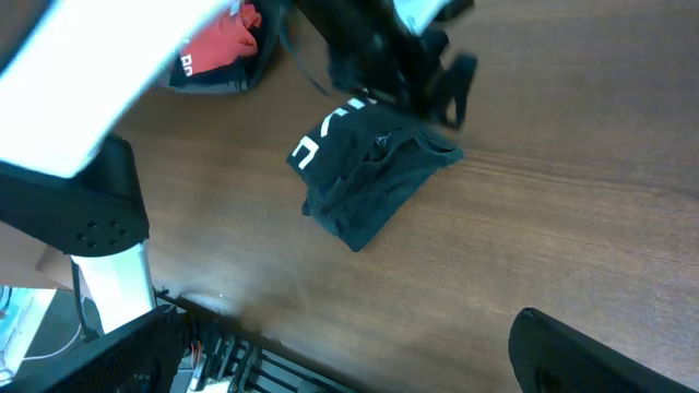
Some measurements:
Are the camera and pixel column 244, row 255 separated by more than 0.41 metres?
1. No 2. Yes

2. Yes

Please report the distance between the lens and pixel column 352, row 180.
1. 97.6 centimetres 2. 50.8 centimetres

2. 50.8 centimetres

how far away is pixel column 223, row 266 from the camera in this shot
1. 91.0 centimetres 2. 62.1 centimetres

2. 62.1 centimetres

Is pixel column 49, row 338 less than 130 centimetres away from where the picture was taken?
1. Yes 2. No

1. Yes

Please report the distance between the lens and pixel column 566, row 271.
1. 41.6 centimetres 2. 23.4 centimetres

1. 41.6 centimetres

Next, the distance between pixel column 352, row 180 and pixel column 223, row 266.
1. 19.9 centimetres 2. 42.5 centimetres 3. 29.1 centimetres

3. 29.1 centimetres

